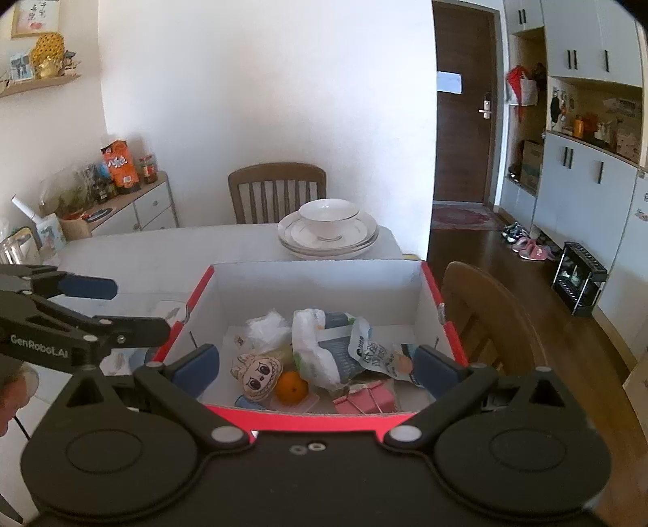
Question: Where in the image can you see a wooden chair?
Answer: (x=278, y=188)

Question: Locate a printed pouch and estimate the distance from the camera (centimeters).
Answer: (x=371, y=350), 31.1 cm

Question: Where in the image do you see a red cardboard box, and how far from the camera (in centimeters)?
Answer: (x=429, y=283), 32.2 cm

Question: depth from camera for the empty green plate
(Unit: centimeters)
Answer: The camera can't see the empty green plate from here.

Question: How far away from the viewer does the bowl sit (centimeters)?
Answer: 57.2 cm

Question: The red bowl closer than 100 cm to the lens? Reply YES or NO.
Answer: I can't find the red bowl in this picture.

